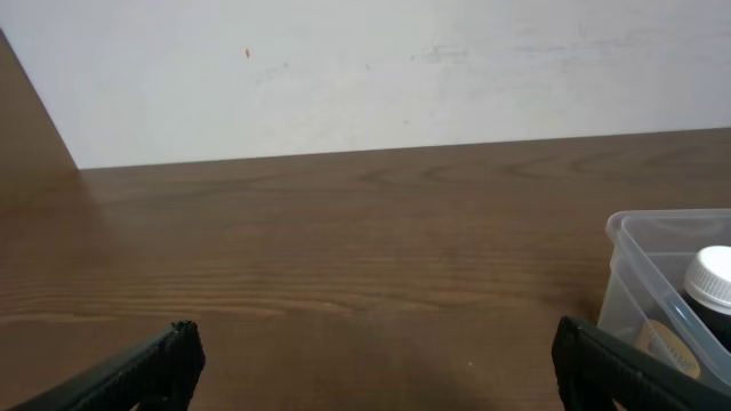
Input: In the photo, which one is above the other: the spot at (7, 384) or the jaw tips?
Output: the jaw tips
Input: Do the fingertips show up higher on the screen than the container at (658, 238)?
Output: no
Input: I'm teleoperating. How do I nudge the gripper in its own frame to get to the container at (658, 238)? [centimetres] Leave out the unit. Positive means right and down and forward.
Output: [19.8, 5.8, 14.6]
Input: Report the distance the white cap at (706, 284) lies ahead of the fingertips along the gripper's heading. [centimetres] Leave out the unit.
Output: 7.4
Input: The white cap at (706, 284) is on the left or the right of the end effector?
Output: right
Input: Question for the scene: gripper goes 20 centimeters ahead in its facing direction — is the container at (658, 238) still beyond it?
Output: no
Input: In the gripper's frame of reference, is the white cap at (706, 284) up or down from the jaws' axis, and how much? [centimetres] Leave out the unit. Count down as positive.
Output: 4.1
